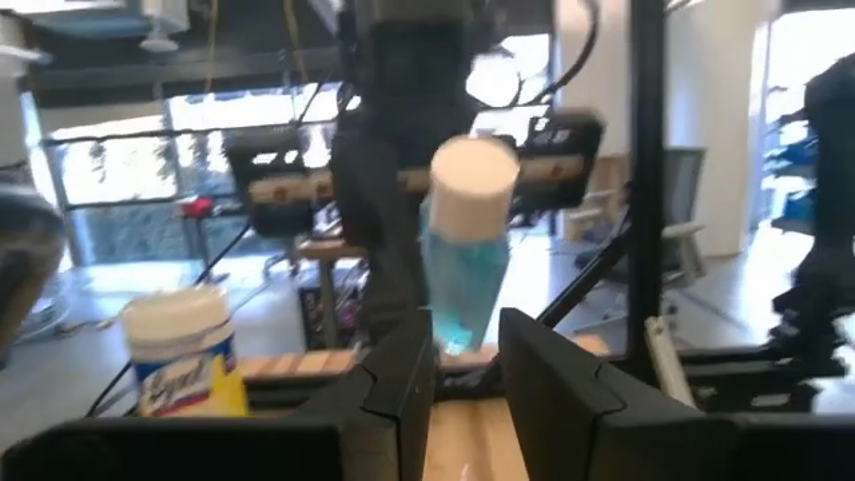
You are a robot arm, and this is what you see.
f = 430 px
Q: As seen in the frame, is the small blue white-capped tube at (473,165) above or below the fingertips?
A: Above.
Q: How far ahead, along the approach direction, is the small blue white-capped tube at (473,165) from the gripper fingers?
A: ~0.017m.
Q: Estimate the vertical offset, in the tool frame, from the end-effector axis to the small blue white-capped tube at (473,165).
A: 0.036m up.
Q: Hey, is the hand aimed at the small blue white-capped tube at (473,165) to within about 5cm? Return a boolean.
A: True
